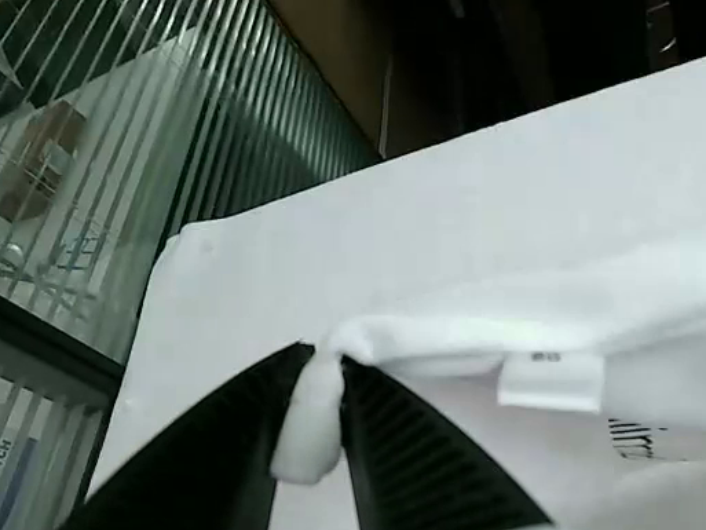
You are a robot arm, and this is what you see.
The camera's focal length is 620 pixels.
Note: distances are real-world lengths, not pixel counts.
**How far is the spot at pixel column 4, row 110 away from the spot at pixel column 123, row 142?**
168 mm

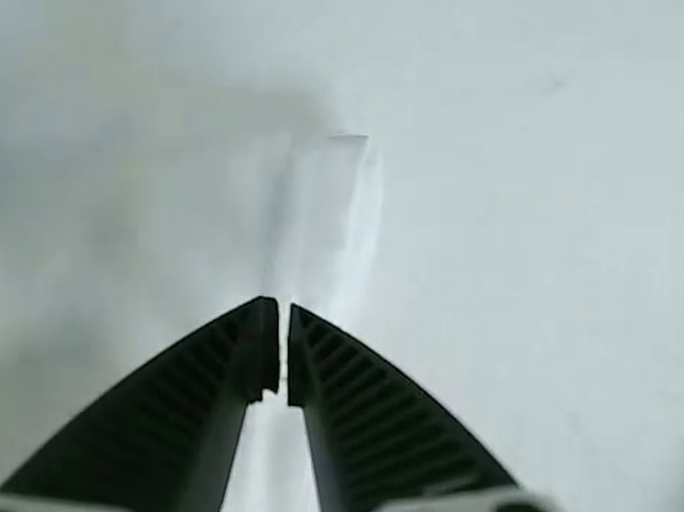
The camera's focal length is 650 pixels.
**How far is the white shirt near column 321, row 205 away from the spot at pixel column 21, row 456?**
116 mm

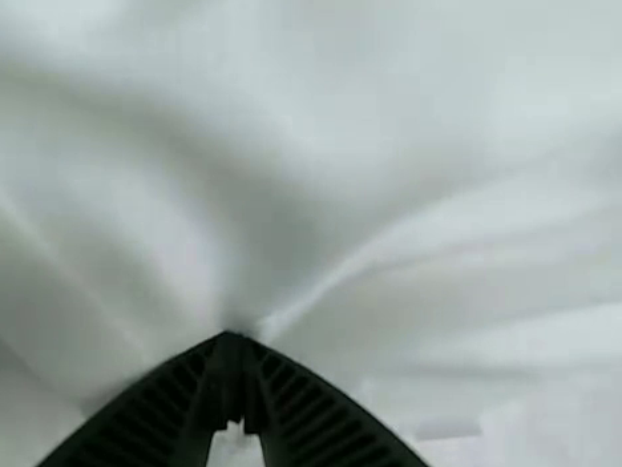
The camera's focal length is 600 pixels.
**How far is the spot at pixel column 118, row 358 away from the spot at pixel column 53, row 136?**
54 mm

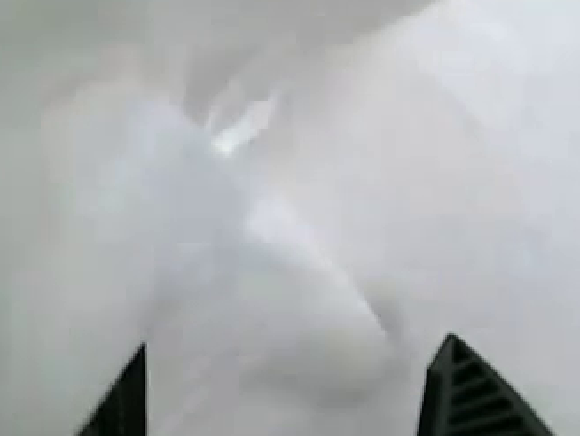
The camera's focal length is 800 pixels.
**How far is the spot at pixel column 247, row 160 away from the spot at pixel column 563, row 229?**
56 mm

